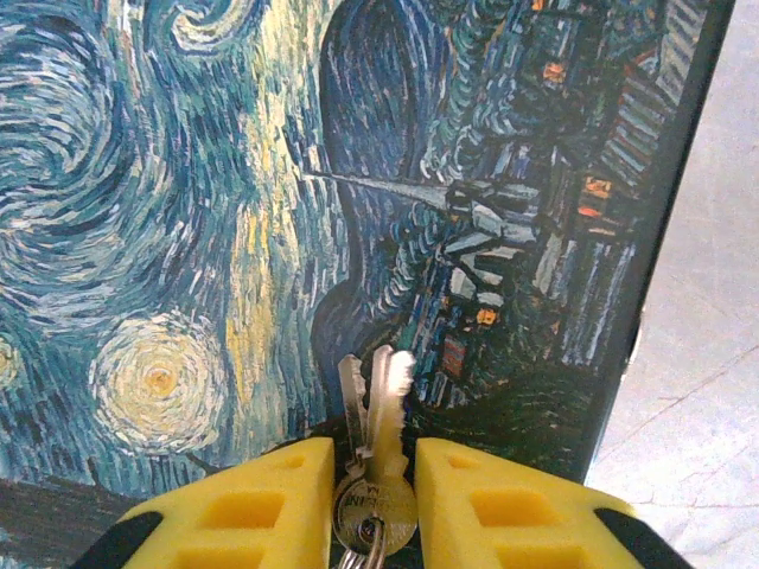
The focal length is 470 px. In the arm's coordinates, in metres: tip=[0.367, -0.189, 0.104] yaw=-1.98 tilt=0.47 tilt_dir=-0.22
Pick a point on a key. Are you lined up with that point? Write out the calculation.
Key: pixel (391, 384)
Where the gripper would land: (376, 462)
Offset right in the image: about 0.004 m
Offset up in the image: about 0.016 m
Image right, in the arm's axes = (cos(yaw), sin(yaw)) = (cos(-1.98), sin(-1.98)) = (-0.398, -0.917)
Image up, in the arm's axes = (-sin(yaw), cos(yaw)) = (0.917, -0.398)
Move = offset right * image right + offset up * image up = 0.004 * (-0.398, -0.917) + 0.016 * (0.917, -0.398) = (0.013, -0.010) m
New position = tip + move = (0.367, -0.189) + (0.013, -0.010) = (0.380, -0.199) m
Length of the move = sqrt(0.013^2 + (-0.010)^2) = 0.016 m
Lined up (within 0.02 m)? 0.016 < 0.02, so yes
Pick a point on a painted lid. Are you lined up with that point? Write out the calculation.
Painted lid: pixel (179, 178)
Where the gripper would land: (376, 462)
Offset right in the image: about -0.041 m
Offset up in the image: about 0.059 m
Image right, in the arm's axes = (cos(yaw), sin(yaw)) = (cos(-1.98), sin(-1.98)) = (-0.398, -0.917)
Image up, in the arm's axes = (-sin(yaw), cos(yaw)) = (0.917, -0.398)
Move = offset right * image right + offset up * image up = -0.041 * (-0.398, -0.917) + 0.059 * (0.917, -0.398) = (0.070, 0.014) m
New position = tip + move = (0.367, -0.189) + (0.070, 0.014) = (0.437, -0.175) m
Length of the move = sqrt(0.070^2 + 0.014^2) = 0.071 m
Lined up (within 0.02 m)? 0.071 >= 0.02, so no
